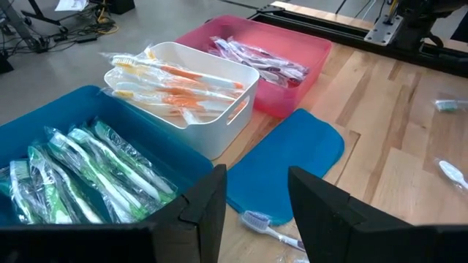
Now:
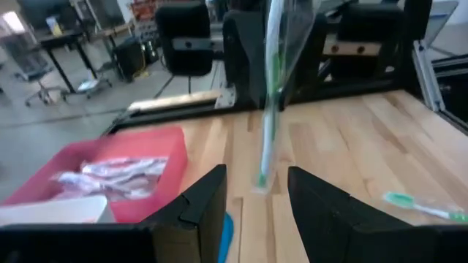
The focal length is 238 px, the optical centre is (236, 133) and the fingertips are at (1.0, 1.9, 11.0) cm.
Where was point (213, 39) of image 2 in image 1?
out of view
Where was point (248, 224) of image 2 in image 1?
[357, 156]
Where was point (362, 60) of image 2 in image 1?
out of view
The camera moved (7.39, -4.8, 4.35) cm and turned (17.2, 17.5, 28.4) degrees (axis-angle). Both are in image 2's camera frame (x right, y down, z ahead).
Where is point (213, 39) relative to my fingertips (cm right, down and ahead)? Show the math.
Match in image 1: out of view, so can't triangulate
Depth by eye: about 19.5 cm
Right of the camera = (x - centre x) * depth / focal length = (213 - 236) * 19.5 / 238 = -1.9 cm
Down from the camera = (y - centre y) * depth / focal length = (39 - 133) * 19.5 / 238 = -7.7 cm
From the fingertips = (right, down, depth) - fingertips = (-1.9, -7.7, 19.5) - (1.0, 1.9, 11.0) = (-2.9, -9.6, 8.5) cm
Between the fingers? no
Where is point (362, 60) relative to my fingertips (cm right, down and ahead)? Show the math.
Match in image 1: out of view, so can't triangulate
Depth by eye: about 19.0 cm
Right of the camera: about 10.2 cm
Down from the camera: about -5.9 cm
From the fingertips = (right, down, depth) - fingertips = (10.2, -5.9, 19.0) - (1.0, 1.9, 11.0) = (9.2, -7.8, 8.0) cm
Between the fingers? no
